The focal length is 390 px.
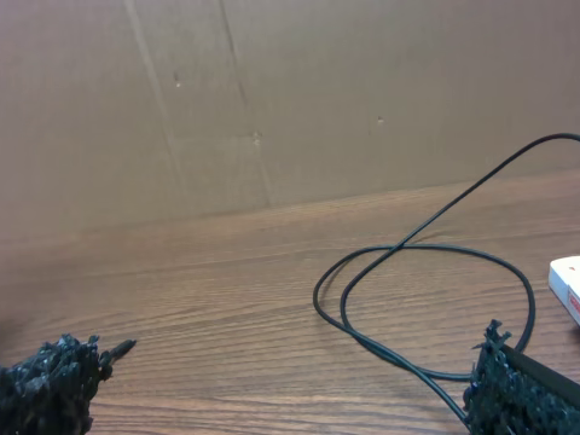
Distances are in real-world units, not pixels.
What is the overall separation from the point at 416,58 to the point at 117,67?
44.5 cm

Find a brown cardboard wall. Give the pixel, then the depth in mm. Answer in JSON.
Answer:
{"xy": [266, 98], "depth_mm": 587}

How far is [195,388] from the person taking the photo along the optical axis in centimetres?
33.9

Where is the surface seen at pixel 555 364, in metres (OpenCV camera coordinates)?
(0.194, 0.108, 0.286)

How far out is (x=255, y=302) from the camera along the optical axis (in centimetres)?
43.2

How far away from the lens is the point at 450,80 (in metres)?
0.535

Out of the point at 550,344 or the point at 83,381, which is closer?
the point at 83,381

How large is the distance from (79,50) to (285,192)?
391 millimetres

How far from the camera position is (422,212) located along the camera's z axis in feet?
1.756

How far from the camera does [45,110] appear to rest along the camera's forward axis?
65.4 centimetres

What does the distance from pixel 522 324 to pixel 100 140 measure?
0.653 m

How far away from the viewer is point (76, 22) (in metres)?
0.583

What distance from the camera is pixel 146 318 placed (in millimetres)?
447

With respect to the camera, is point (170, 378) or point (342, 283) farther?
point (342, 283)

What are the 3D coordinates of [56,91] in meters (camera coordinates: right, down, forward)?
(-0.384, -0.207, 0.636)

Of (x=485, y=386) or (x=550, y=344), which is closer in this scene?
(x=485, y=386)

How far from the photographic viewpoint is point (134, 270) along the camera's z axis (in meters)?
0.563

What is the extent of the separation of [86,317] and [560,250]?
539mm
